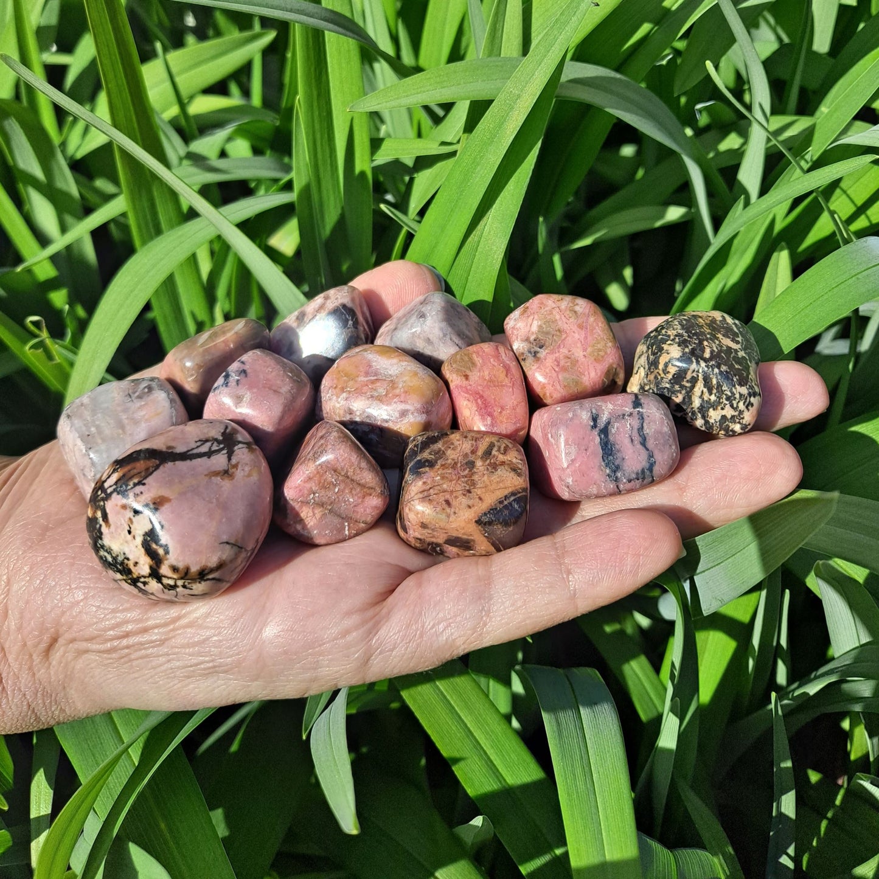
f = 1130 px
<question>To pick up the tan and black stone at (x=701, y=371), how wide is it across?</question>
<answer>Roughly 29 millimetres.</answer>
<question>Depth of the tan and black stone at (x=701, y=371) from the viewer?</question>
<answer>Roughly 244 millimetres.</answer>
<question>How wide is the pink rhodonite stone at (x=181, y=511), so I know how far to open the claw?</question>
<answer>Roughly 37 millimetres.</answer>
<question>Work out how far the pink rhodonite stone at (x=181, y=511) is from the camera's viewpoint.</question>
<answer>Roughly 218 millimetres.</answer>
